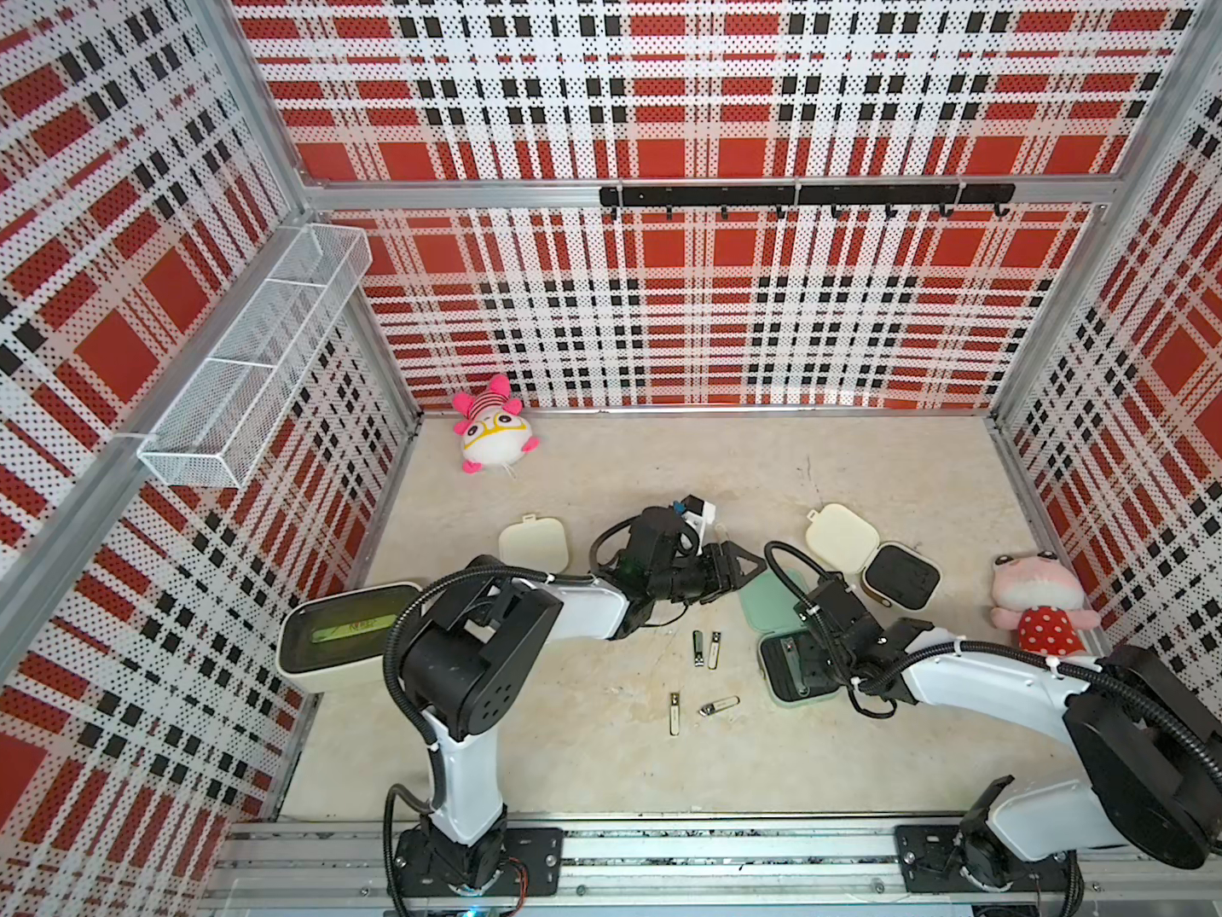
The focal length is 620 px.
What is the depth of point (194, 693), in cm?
72.6
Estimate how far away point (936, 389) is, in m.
1.25
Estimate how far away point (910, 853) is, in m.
0.75
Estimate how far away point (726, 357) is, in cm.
120.8
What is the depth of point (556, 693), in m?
0.89
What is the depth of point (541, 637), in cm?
53.0
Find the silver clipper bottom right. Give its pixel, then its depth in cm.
(715, 706), 86.5 cm
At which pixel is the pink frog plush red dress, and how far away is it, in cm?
(1039, 598), 91.9 cm
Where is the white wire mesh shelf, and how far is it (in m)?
(216, 430), 0.698 m
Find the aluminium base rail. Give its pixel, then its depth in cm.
(678, 890), 74.2 cm
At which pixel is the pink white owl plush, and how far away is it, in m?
(494, 429), 1.104 m
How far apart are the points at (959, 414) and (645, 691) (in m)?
0.83
